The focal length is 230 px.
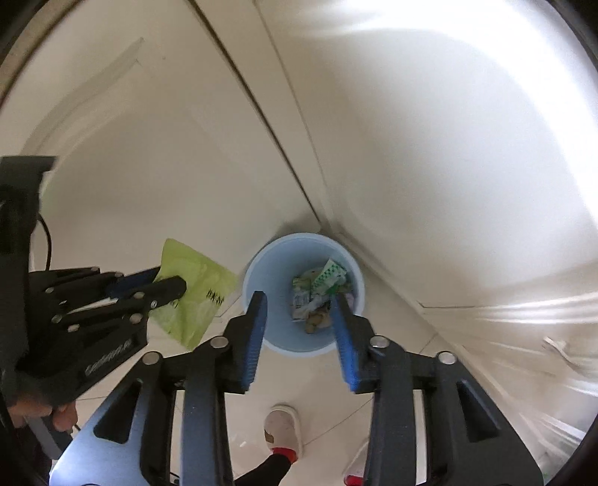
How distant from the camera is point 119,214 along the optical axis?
0.202 meters

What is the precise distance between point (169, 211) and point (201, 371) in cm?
25.0

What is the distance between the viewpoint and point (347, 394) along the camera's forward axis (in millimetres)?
515

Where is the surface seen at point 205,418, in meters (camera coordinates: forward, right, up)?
(0.043, -0.023, -0.045)

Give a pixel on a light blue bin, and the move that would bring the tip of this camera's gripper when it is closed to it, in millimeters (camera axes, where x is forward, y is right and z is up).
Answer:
(258, 262), offset (357, -82, -1)

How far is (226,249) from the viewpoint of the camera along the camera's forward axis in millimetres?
414

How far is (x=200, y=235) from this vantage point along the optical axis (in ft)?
1.098

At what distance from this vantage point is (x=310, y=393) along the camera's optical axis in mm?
540

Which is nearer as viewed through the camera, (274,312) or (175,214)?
(175,214)

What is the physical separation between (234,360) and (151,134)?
21.4cm

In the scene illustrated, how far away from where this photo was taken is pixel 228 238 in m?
0.391

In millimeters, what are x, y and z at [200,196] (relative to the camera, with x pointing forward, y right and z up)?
(278, -125, 63)

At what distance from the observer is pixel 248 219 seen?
39.0cm

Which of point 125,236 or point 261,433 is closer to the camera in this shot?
point 125,236

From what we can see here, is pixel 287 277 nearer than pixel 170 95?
No

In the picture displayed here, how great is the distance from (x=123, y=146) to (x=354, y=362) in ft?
0.797

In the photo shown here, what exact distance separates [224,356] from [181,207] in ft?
0.816

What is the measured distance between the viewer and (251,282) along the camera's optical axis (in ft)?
1.615
